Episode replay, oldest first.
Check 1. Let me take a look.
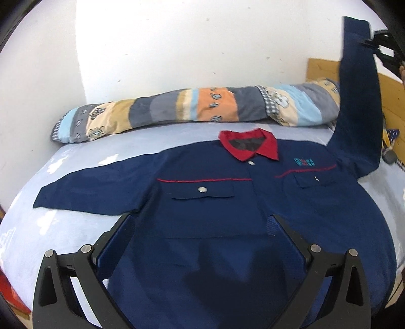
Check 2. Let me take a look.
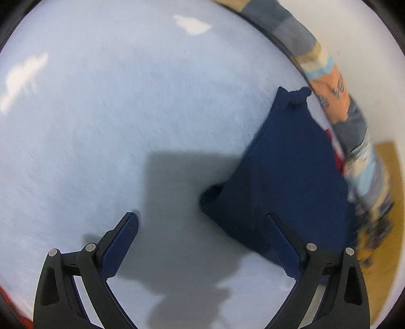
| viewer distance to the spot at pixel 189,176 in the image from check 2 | 139 mm |
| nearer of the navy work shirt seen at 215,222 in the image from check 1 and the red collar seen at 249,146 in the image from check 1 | The navy work shirt |
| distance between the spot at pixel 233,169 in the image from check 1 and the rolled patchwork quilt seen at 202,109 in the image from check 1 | 356 mm |
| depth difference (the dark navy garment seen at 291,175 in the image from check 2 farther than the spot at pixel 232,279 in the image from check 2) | 56 mm |
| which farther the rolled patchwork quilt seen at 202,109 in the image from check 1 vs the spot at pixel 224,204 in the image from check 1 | The rolled patchwork quilt seen at 202,109 in the image from check 1 |
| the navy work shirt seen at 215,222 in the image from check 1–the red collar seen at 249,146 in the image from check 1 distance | 271 mm |
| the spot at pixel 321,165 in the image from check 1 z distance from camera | 321 mm |
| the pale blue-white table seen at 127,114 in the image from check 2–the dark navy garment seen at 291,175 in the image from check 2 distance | 215 mm |
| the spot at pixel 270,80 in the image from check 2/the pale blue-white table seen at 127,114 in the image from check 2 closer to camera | The pale blue-white table seen at 127,114 in the image from check 2 |
